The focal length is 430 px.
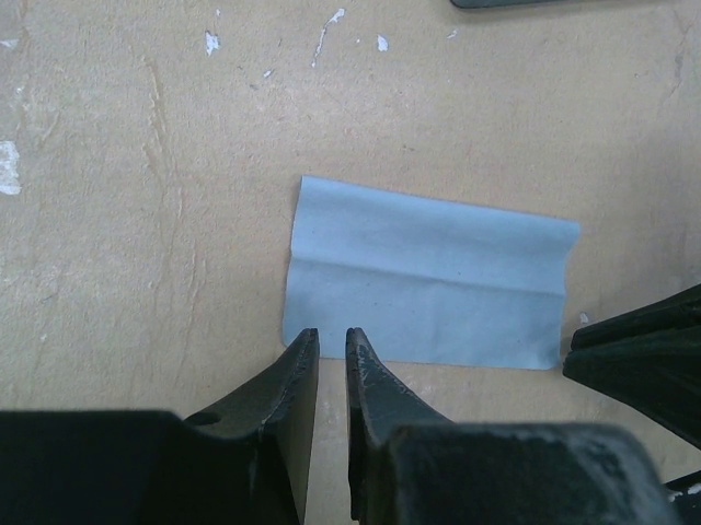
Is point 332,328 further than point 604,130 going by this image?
No

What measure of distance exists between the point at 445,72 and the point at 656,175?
0.140m

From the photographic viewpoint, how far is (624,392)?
0.569 ft

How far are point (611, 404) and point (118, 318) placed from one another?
0.234 metres

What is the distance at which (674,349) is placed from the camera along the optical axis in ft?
0.497

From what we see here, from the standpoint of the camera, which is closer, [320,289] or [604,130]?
[320,289]

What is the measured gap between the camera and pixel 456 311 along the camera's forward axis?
0.190 metres

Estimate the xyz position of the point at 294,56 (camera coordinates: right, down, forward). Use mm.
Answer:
(-25, -85, 171)

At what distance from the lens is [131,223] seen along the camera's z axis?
0.150 metres

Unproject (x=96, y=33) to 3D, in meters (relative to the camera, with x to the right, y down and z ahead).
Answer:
(-0.091, -0.082, 0.149)

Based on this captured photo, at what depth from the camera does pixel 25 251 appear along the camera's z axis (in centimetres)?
13.9

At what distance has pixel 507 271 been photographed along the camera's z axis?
0.200m

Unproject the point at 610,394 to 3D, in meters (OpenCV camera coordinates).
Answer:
(0.108, 0.054, 0.179)

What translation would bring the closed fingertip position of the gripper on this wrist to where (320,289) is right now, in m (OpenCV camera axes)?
(-0.006, -0.016, 0.022)

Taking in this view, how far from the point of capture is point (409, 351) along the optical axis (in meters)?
0.183

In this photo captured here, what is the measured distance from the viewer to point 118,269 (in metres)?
0.148

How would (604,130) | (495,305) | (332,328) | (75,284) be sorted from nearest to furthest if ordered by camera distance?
(75,284), (332,328), (495,305), (604,130)

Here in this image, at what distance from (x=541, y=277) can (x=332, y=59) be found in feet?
0.454

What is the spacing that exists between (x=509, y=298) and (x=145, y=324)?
155 millimetres

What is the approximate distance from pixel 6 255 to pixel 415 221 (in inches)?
5.85

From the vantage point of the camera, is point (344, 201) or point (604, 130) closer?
point (344, 201)

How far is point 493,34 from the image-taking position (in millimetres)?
204

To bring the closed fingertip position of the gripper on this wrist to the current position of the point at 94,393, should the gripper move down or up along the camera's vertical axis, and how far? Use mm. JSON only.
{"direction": "down", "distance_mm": 19}

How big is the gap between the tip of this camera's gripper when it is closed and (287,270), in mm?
35

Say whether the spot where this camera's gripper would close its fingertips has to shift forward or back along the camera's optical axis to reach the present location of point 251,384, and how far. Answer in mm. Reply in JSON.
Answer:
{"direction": "back", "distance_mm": 54}

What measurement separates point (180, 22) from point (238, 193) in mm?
67

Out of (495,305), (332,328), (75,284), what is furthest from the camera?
(495,305)
